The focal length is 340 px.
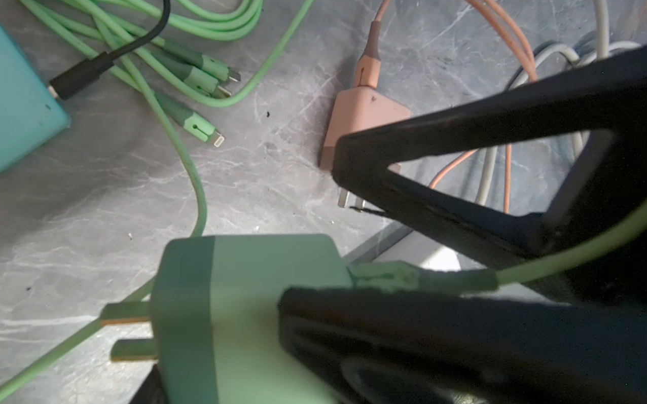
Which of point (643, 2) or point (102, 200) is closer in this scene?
point (102, 200)

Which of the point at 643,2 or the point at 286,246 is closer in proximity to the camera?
the point at 286,246

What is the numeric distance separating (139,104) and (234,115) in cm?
4.6

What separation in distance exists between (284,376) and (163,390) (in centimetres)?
2.9

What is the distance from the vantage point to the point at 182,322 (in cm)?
6.9

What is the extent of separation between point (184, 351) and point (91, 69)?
0.10 meters

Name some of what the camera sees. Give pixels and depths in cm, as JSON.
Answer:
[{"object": "green plug", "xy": [244, 326], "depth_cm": 7.2}]

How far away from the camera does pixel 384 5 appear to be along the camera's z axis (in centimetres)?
19.9

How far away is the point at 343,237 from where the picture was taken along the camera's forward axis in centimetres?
22.4

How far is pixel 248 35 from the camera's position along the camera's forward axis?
0.548 feet

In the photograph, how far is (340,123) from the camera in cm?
19.3

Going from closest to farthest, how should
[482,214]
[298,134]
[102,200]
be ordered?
[482,214], [102,200], [298,134]

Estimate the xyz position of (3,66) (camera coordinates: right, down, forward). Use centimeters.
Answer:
(-10.3, -4.1, 9.0)

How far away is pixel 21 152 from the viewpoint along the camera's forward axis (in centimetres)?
9.9

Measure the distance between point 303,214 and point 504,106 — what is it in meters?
0.13

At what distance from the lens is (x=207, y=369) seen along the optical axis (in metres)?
0.07

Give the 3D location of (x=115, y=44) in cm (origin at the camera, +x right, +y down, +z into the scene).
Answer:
(-8.5, -6.0, 12.3)

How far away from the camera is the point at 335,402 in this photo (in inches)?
3.51
